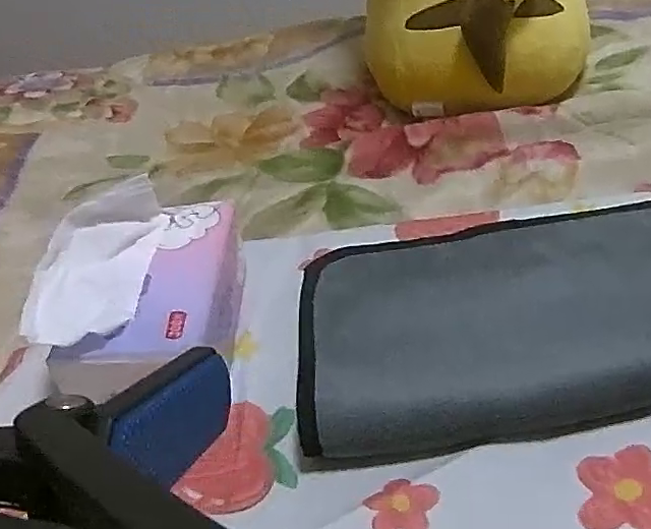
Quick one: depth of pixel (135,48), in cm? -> 176.1 cm
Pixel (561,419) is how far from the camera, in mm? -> 368 mm
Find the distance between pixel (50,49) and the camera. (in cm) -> 176.2 cm
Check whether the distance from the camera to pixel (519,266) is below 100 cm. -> yes
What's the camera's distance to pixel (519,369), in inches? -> 15.1 in
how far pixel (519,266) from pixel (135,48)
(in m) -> 1.507 m
